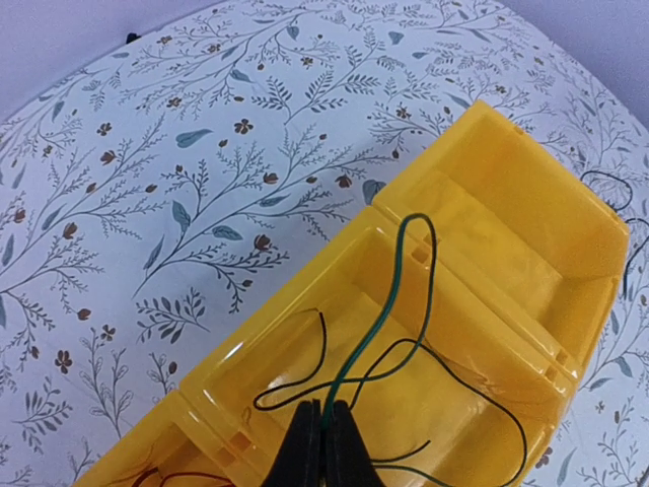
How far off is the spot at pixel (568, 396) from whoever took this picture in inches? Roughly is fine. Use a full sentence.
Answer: The estimated depth of the spot at pixel (568, 396) from the camera is 5 inches.
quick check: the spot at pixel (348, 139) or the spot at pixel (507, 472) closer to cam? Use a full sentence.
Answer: Of the spot at pixel (348, 139) and the spot at pixel (507, 472), the lower depth value goes to the spot at pixel (507, 472).
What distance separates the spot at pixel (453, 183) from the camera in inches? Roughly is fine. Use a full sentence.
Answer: From where the picture was taken, the spot at pixel (453, 183) is about 10 inches away.
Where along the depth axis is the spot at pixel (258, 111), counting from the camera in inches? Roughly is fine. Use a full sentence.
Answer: The camera is separated from the spot at pixel (258, 111) by 11 inches.
